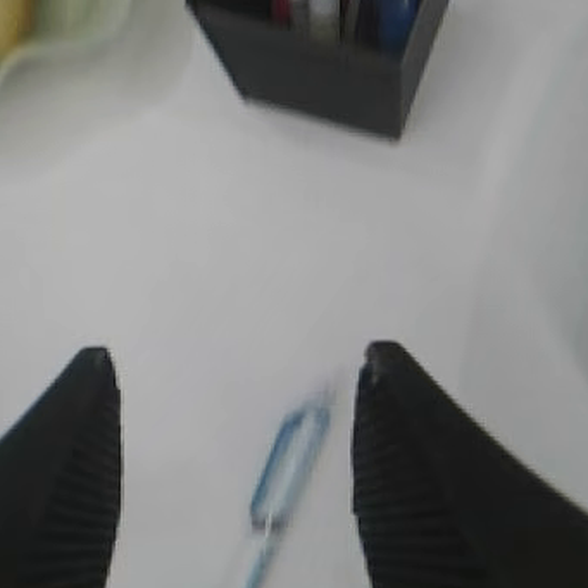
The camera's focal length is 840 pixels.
Query: Which horizontal and vertical shift centers the end effector on the pen at <275, 502> (millimeters)? Answer in a sentence.
Result: Centering the claw on the pen at <275, 502> means moving it 18 millimeters right and 171 millimeters down.
Query: Suppose you drive the end effector forward by 290 millimeters. Would you still come up short of the pen at <275, 502>?
Result: Nope
